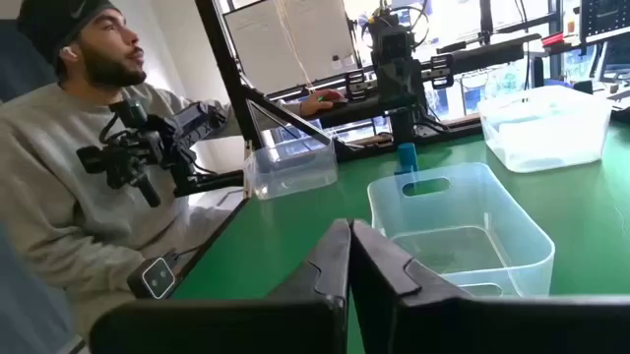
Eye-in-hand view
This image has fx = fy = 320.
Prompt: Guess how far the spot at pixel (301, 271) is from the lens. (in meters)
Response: Approximately 0.07 m

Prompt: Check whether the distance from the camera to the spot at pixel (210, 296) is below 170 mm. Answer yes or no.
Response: No

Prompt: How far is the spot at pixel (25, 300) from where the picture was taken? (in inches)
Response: Approximately 63 in

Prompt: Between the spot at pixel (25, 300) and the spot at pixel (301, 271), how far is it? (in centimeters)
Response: Approximately 220 cm

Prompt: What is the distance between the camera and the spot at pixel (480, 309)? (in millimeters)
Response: Approximately 36 mm

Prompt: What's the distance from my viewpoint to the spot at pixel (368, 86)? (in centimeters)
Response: Approximately 57 cm

